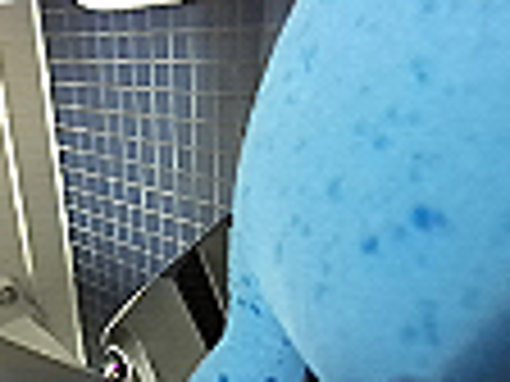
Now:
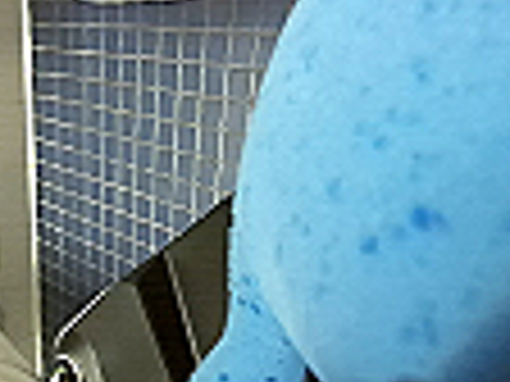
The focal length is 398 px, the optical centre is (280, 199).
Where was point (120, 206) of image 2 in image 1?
[147, 206]
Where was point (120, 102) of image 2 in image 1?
[136, 107]
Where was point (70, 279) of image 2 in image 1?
[104, 277]
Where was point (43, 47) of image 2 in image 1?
[58, 59]
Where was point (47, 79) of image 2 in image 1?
[65, 88]
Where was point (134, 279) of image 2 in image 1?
[171, 274]
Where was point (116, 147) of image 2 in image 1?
[136, 150]
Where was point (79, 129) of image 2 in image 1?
[100, 135]
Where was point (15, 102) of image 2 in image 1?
[37, 114]
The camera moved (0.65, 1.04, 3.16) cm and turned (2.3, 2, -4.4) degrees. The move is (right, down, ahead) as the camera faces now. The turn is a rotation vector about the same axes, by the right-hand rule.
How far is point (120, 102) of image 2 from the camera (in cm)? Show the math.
In image 1: (136, 107)
Lens distortion: small
Without the rotation = (136, 107) rotated by (-2.3, -2, 4.4) degrees = (128, 111)
Shift in y = 111 - 102 = 9 px, too small to triangulate
Estimated depth ≈ 78.8 cm
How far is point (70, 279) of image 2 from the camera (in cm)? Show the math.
In image 1: (104, 277)
Lens distortion: small
Without the rotation = (104, 277) rotated by (-2.3, -2, 4.4) degrees = (79, 280)
Shift in x = 79 - 70 = 9 px, too small to triangulate
Estimated depth ≈ 98.3 cm
